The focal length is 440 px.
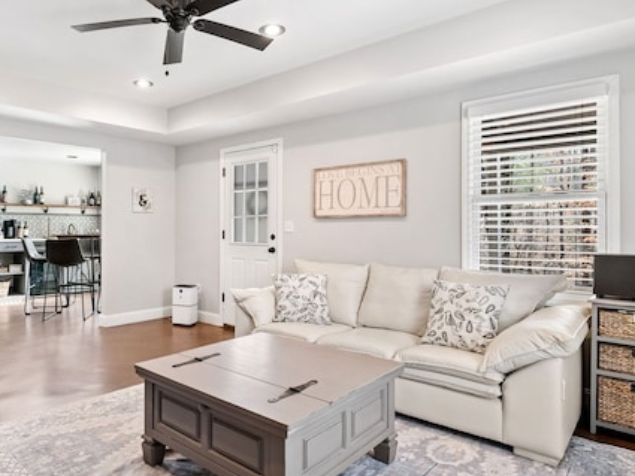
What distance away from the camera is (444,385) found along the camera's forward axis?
2716 millimetres

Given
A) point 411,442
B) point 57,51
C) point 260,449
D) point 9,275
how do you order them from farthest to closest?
point 9,275
point 57,51
point 411,442
point 260,449

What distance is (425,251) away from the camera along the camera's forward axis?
3.88 m

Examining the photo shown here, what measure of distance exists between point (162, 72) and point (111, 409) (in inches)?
116

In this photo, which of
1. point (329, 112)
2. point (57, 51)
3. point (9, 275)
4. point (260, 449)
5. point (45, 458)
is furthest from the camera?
point (9, 275)

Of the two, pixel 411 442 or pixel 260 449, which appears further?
pixel 411 442

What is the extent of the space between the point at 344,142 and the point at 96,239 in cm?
592

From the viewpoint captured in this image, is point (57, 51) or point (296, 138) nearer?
point (57, 51)

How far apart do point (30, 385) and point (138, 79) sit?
9.52ft

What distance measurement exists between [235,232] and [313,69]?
2.18 metres

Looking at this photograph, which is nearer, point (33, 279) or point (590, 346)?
point (590, 346)

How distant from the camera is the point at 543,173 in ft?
11.2

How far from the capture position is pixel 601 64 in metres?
3.21

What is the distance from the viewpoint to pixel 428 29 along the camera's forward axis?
10.8 ft

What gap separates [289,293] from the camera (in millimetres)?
3681

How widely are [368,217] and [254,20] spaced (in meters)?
1.94

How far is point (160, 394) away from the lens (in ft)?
6.88

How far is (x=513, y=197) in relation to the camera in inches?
138

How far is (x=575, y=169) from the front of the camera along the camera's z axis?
330 centimetres

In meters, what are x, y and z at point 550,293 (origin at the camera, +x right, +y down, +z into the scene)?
(1.46, 0.36, 3.07)

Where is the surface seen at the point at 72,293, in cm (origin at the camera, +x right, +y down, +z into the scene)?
(-433, 97, 726)

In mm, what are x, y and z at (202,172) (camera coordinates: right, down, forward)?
(-1503, -848, 5586)

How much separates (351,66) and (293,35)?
564 millimetres
